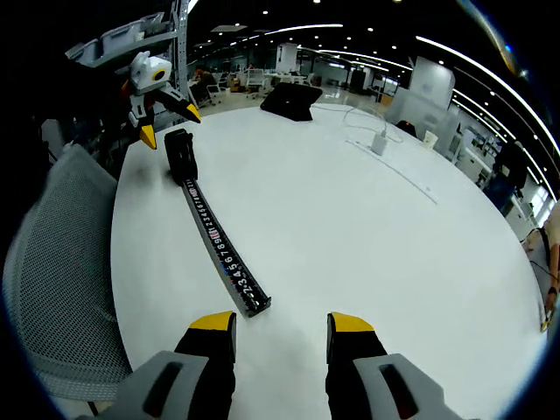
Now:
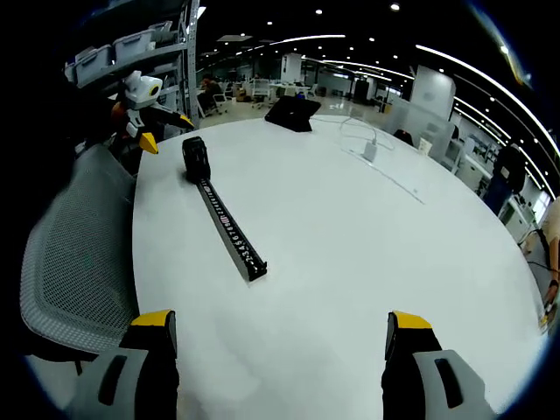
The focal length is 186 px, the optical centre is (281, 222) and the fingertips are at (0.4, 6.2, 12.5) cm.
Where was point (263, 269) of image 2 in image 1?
[266, 303]
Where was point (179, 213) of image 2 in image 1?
[163, 220]
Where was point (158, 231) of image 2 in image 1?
[140, 242]
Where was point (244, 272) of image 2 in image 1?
[240, 303]
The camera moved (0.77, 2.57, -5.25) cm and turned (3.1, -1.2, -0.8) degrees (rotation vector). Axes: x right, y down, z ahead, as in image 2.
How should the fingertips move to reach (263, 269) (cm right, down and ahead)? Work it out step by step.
Same point in image 1: (266, 303)
Lens distortion: small
Without the rotation = (266, 303) rotated by (-3.1, 1.2, 0.8) degrees = (268, 315)
Shift in y = 315 − 269 = 46 px
Pixels from centre = 315 − 222 = 93 px
Depth = (focal length × move down − pixels from centre × move ahead) / shift = (186 × 2.57 − 93 × (-5.25)) / 46 = (478.02 − (-488.25)) / 46 = 966.27 / 46 = 21.0 cm
Right of the camera ≈ -2.2 cm
Down from the camera ≈ 5.5 cm
From the fingertips = (right, down, depth) − fingertips = (-2.2, 5.5, 21.0) − (0.4, 6.2, 12.5) = (-2.6, -0.7, 8.5) cm
Between the fingers? no
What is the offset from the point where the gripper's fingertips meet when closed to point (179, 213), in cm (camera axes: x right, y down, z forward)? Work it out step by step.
Same point in image 1: (163, 220)
Lens distortion: too large to triangulate
Depth by eye ≈ 28.2 cm
Right of the camera ≈ -17.4 cm
Down from the camera ≈ -1.5 cm
From the fingertips = (right, down, depth) − fingertips = (-17.4, -1.5, 28.2) − (0.4, 6.2, 12.5) = (-17.8, -7.7, 15.7) cm
Between the fingers? no
